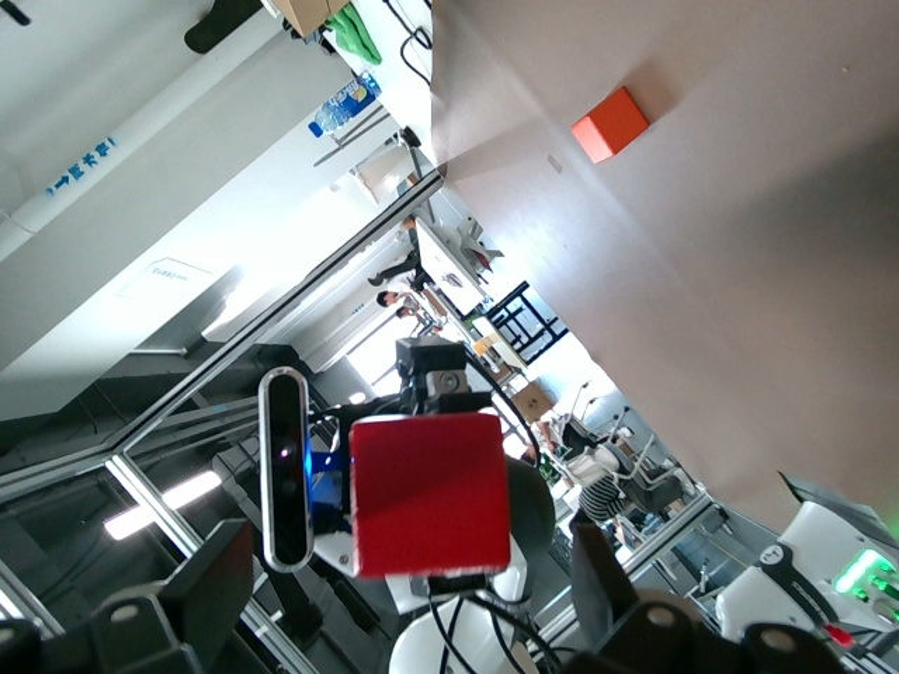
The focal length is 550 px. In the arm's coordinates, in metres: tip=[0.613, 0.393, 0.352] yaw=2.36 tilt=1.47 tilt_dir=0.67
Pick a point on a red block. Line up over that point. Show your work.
Red block: at (426, 496)
Spot straight below the gripper: right of the image
Offset right in the image ≈ -0.001 m
Offset up in the image ≈ -0.040 m
Image right, in the arm's axes = (cos(yaw), sin(yaw)) = (cos(2.36), sin(2.36)) = (-0.710, 0.704)
Image up, in the arm's axes = (-sin(yaw), cos(yaw)) = (-0.704, -0.710)
Move = offset right × image right + offset up × image up = -0.001 × (-0.710, 0.704) + (-0.040) × (-0.704, -0.710) = (0.029, 0.028) m
Goal = tip + move = (0.613, 0.393) + (0.029, 0.028) = (0.642, 0.421) m
Distance to move = √(0.029² + 0.028²) = 0.040 m
Already lined up (within 0.02 m)? 0.040 ≥ 0.02, so no
